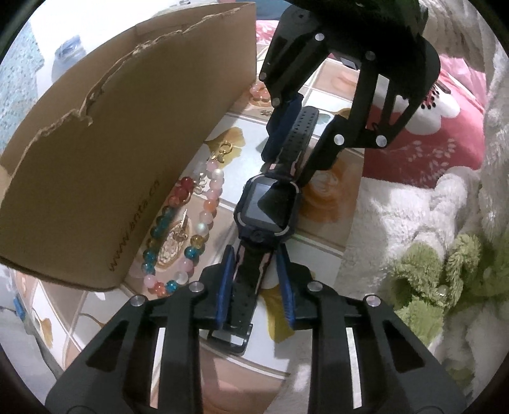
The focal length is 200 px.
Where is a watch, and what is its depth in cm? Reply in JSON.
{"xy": [266, 213], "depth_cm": 12.4}
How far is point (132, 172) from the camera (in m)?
0.10
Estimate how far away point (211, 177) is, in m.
0.16
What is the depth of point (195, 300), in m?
0.07
